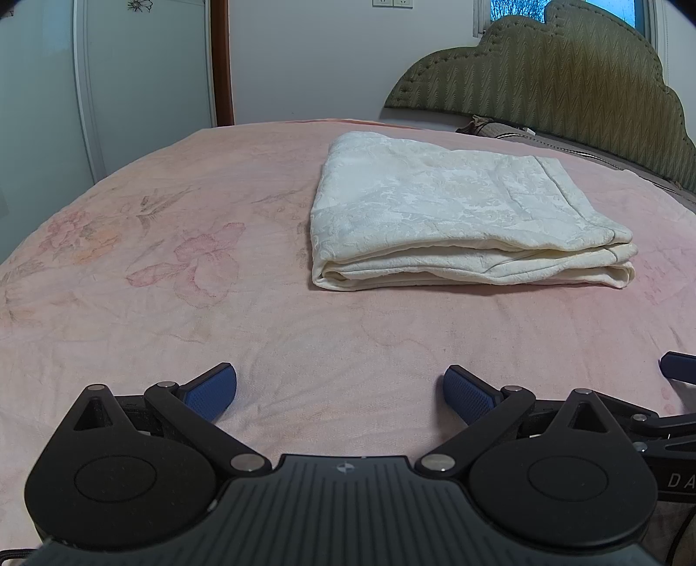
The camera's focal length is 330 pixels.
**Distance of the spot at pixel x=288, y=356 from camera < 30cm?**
yes

